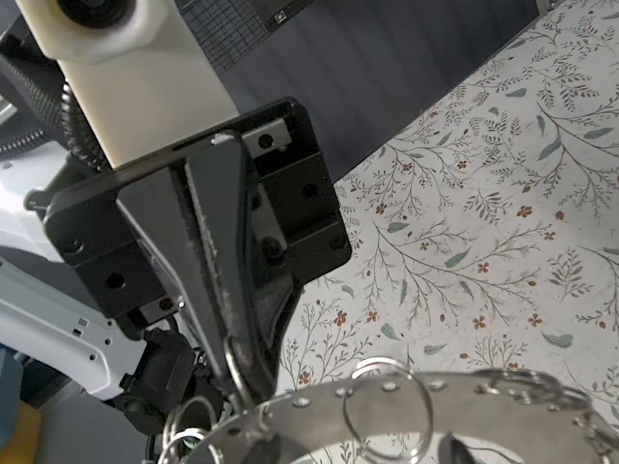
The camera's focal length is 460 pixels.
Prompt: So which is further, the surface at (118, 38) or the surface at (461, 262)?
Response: surface at (461, 262)

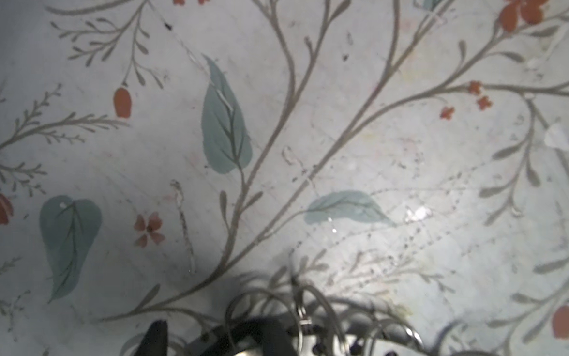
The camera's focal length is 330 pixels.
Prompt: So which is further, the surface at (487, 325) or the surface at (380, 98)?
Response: surface at (487, 325)

